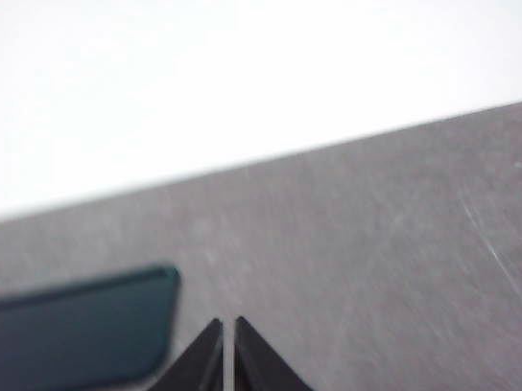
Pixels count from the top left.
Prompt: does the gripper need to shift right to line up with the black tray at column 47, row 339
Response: No

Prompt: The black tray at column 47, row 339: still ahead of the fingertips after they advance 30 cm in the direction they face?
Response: No

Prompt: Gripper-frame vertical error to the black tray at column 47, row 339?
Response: Down: 18.1 cm

